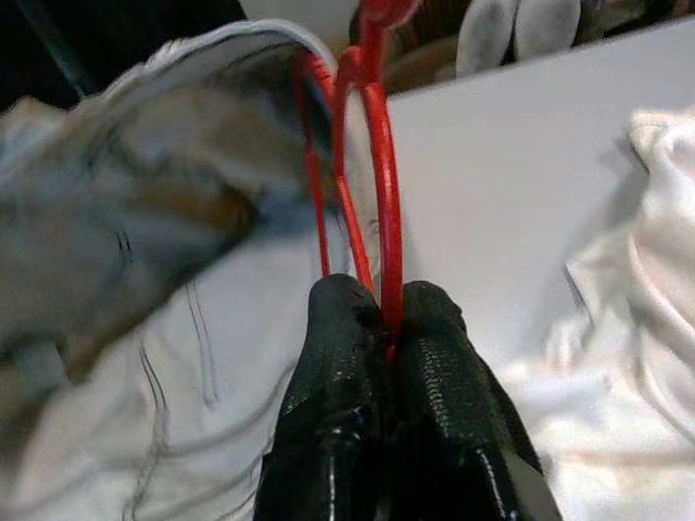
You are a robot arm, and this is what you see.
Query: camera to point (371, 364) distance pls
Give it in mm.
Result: Roughly 66 millimeters
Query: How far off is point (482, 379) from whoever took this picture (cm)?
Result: Roughly 6.7 centimeters
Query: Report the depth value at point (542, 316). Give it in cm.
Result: Roughly 28.4 centimeters
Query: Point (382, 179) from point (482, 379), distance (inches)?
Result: Roughly 1.5 inches
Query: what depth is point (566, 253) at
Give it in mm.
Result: Roughly 312 millimeters
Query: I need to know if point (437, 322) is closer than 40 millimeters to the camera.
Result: No
